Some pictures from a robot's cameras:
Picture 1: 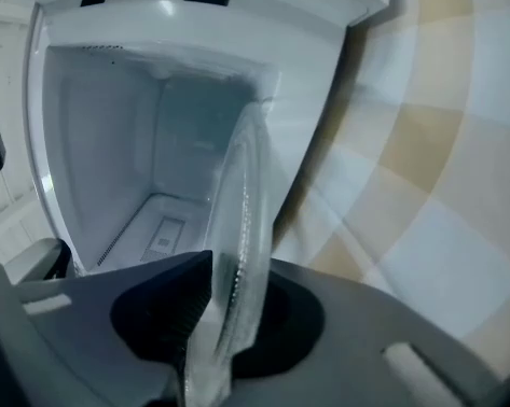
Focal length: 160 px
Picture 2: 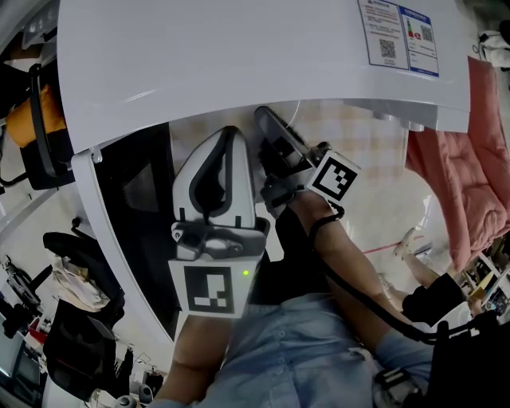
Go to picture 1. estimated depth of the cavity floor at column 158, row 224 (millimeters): 332
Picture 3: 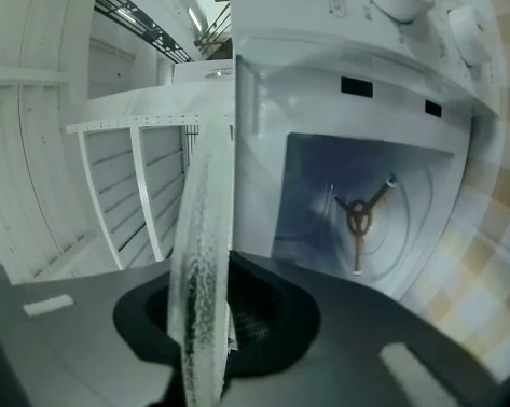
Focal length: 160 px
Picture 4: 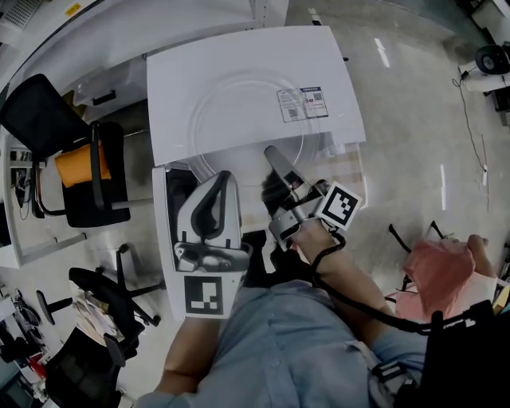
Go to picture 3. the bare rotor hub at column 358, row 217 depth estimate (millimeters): 284
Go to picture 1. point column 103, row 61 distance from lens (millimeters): 84
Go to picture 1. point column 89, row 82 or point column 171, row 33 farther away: point column 89, row 82
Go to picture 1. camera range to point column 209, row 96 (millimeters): 257
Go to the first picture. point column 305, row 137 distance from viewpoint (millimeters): 96
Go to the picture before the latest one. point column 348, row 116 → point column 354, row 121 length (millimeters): 5
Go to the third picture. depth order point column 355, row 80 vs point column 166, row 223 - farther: point column 166, row 223
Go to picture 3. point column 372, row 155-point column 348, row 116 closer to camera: point column 348, row 116
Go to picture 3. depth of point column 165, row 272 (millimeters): 76
